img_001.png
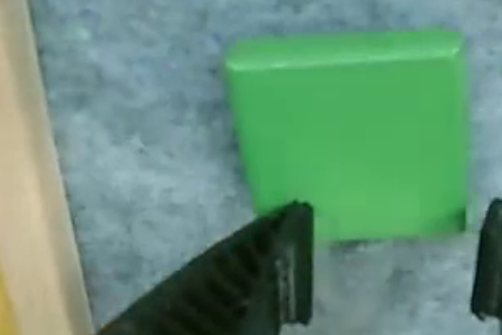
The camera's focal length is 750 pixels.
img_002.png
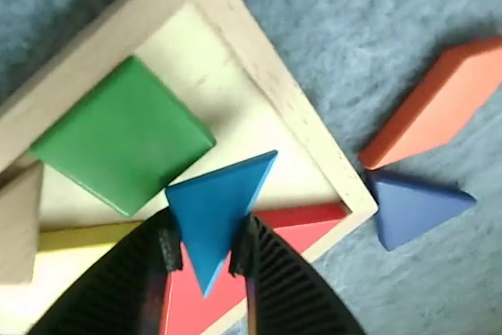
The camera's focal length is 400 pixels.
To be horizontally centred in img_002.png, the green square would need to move right.
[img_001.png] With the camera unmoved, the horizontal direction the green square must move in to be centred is left.
